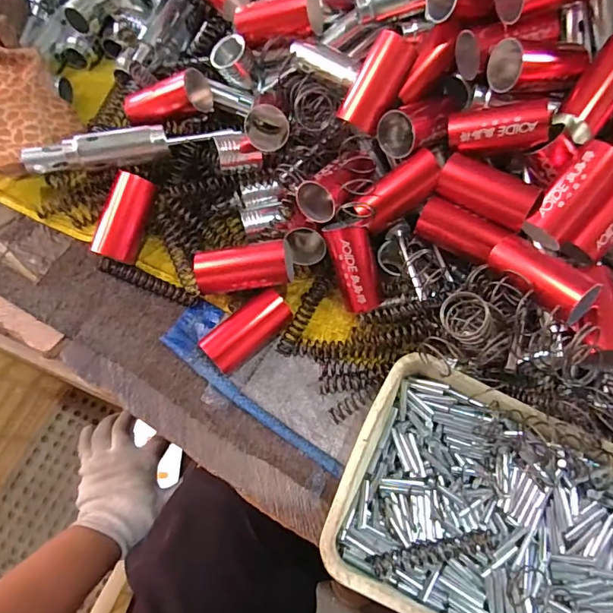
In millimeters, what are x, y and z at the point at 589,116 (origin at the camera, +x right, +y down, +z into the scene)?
(179, -119, 282)

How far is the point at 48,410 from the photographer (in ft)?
2.86

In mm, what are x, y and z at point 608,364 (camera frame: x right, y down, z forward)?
(181, 35, 262)

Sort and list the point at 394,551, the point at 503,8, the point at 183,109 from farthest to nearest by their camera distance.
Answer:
the point at 183,109
the point at 503,8
the point at 394,551

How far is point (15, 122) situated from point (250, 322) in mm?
236

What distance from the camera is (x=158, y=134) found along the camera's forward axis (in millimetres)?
341

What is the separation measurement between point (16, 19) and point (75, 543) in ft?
1.52

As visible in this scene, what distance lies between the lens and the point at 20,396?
0.78 m

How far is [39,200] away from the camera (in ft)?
1.23

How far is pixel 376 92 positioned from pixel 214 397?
232 millimetres

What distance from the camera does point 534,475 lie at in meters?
0.28

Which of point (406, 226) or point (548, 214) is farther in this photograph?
point (406, 226)

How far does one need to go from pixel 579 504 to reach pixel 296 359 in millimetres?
207

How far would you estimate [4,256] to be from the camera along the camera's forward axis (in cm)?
35.9

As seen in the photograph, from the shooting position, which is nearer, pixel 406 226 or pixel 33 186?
pixel 406 226

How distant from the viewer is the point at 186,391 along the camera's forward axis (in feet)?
1.05

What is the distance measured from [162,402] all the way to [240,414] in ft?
0.18

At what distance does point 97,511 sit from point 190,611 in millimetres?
169

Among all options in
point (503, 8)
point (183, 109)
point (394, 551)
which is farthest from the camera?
point (183, 109)

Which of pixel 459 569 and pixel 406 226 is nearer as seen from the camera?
pixel 459 569

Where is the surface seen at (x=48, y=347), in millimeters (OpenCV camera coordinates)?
(-179, 29, 334)

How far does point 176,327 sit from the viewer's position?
335 millimetres

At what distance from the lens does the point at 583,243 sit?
276 mm
